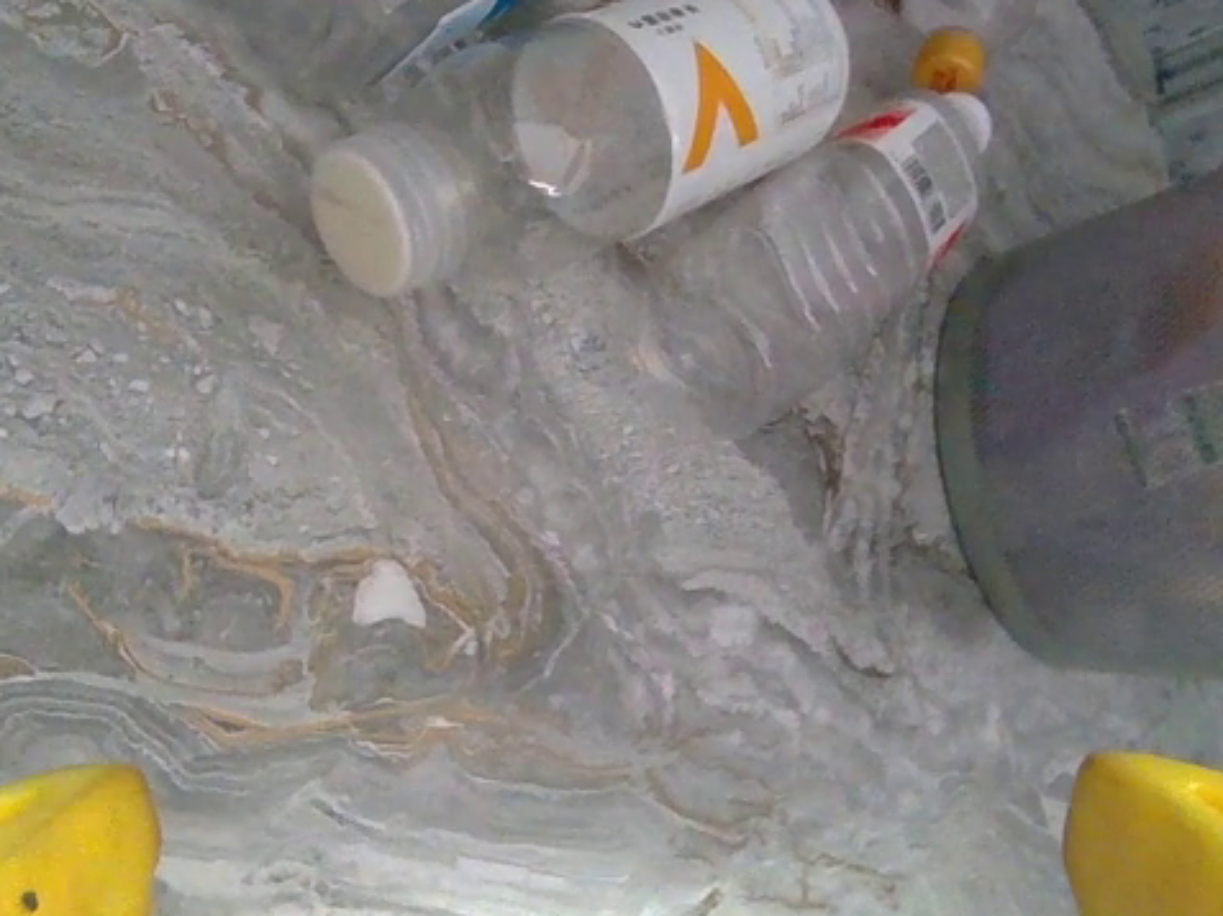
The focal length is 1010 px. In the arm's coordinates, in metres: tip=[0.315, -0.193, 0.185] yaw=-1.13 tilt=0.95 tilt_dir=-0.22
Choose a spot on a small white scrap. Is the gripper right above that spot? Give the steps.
Small white scrap: pixel (388, 593)
Going straight down, the gripper lands at: (99, 745)
Offset right in the image ≈ 0.068 m
Offset up in the image ≈ 0.038 m
Image right, in the arm's axes = (cos(yaw), sin(yaw)) = (cos(-1.13), sin(-1.13)) = (0.427, -0.904)
Image up, in the arm's axes = (-sin(yaw), cos(yaw)) = (0.904, 0.427)
Move = offset right · image right + offset up · image up = 0.068 · (0.427, -0.904) + 0.038 · (0.904, 0.427) = (0.063, -0.045) m
Goal = tip + move = (0.315, -0.193) + (0.063, -0.045) = (0.378, -0.238) m
Length of the move = √(0.063² + (-0.045)²) = 0.077 m
Lined up (within 0.02 m)? 0.077 ≥ 0.02, so no
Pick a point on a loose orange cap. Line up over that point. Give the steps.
Loose orange cap: pixel (944, 62)
Going straight down, the gripper lands at: (99, 745)
Offset right in the image ≈ 0.301 m
Offset up in the image ≈ 0.278 m
Image right, in the arm's axes = (cos(yaw), sin(yaw)) = (cos(-1.13), sin(-1.13)) = (0.427, -0.904)
Image up, in the arm's axes = (-sin(yaw), cos(yaw)) = (0.904, 0.427)
Move = offset right · image right + offset up · image up = 0.301 · (0.427, -0.904) + 0.278 · (0.904, 0.427) = (0.380, -0.153) m
Goal = tip + move = (0.315, -0.193) + (0.380, -0.153) = (0.695, -0.346) m
Length of the move = √(0.380² + (-0.153)²) = 0.410 m
Already lined up (within 0.02 m)? 0.410 ≥ 0.02, so no
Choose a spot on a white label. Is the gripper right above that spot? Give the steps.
White label: pixel (773, 70)
Going straight down, the gripper lands at: (99, 745)
Offset right in the image ≈ 0.146 m
Offset up in the image ≈ 0.193 m
Image right, in the arm's axes = (cos(yaw), sin(yaw)) = (cos(-1.13), sin(-1.13)) = (0.427, -0.904)
Image up, in the arm's axes = (-sin(yaw), cos(yaw)) = (0.904, 0.427)
Move = offset right · image right + offset up · image up = 0.146 · (0.427, -0.904) + 0.193 · (0.904, 0.427) = (0.237, -0.050) m
Goal = tip + move = (0.315, -0.193) + (0.237, -0.050) = (0.552, -0.243) m
Length of the move = √(0.237² + (-0.050)²) = 0.242 m
Lined up (within 0.02 m)? 0.242 ≥ 0.02, so no
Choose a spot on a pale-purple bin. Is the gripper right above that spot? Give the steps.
Pale-purple bin: pixel (1196, 437)
Going straight down, the gripper lands at: (99, 745)
Offset right in the image ≈ 0.332 m
Offset up in the image ≈ 0.102 m
Image right, in the arm's axes = (cos(yaw), sin(yaw)) = (cos(-1.13), sin(-1.13)) = (0.427, -0.904)
Image up, in the arm's axes = (-sin(yaw), cos(yaw)) = (0.904, 0.427)
Move = offset right · image right + offset up · image up = 0.332 · (0.427, -0.904) + 0.102 · (0.904, 0.427) = (0.234, -0.257) m
Goal = tip + move = (0.315, -0.193) + (0.234, -0.257) = (0.549, -0.450) m
Length of the move = √(0.234² + (-0.257)²) = 0.348 m
Lined up (within 0.02 m)? 0.348 ≥ 0.02, so no
